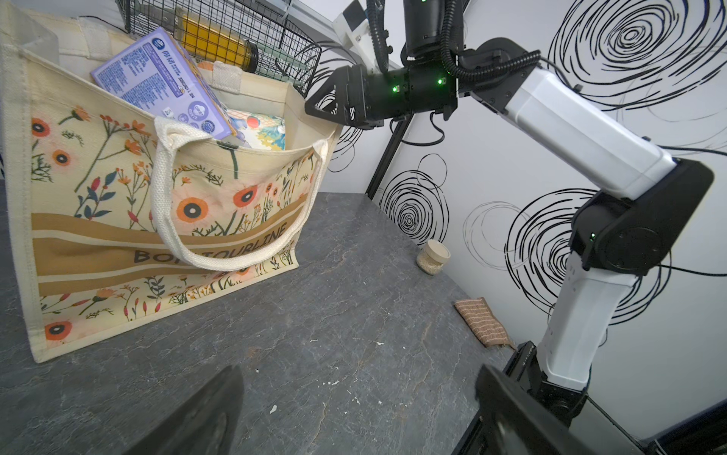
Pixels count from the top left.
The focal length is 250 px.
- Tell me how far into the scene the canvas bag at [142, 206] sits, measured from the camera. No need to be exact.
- I'd estimate 26 cm.
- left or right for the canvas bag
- Should be left.
